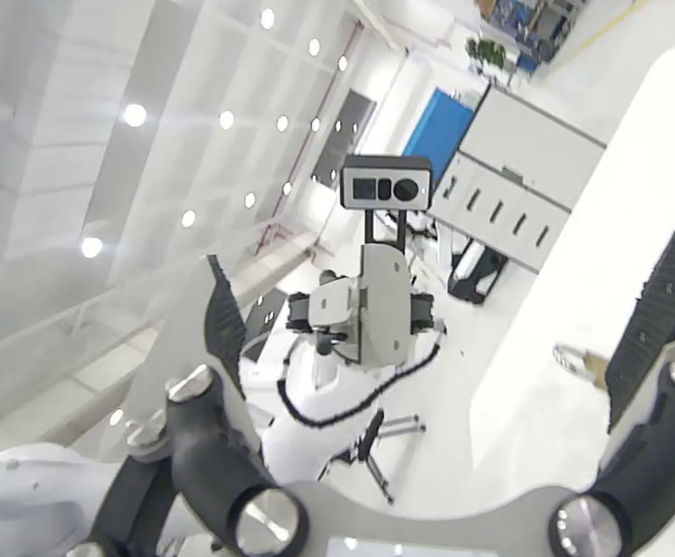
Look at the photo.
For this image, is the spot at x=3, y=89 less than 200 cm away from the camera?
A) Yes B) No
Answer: B
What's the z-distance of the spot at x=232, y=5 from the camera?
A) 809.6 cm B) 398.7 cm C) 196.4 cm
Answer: B
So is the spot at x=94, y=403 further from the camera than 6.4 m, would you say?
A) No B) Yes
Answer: A
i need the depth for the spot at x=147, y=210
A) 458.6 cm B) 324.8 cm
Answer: A
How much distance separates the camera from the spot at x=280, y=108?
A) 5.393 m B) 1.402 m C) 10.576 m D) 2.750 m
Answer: A
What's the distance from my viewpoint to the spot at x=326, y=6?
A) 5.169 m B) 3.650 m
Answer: A
